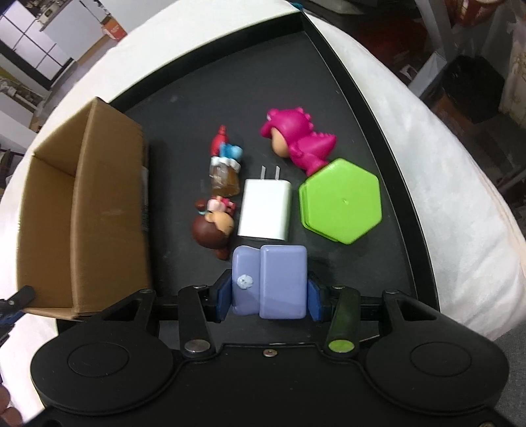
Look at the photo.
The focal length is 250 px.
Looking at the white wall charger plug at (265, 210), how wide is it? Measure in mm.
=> approximately 35mm
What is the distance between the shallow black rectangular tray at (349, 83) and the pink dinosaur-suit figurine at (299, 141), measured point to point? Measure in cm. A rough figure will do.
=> approximately 8cm
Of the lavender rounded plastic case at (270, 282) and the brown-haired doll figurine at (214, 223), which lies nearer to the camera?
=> the lavender rounded plastic case
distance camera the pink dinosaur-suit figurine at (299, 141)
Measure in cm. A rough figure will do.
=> approximately 17cm
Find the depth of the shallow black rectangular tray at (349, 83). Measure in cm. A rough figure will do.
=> approximately 18cm
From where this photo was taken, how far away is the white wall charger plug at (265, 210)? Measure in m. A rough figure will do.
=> approximately 0.18m
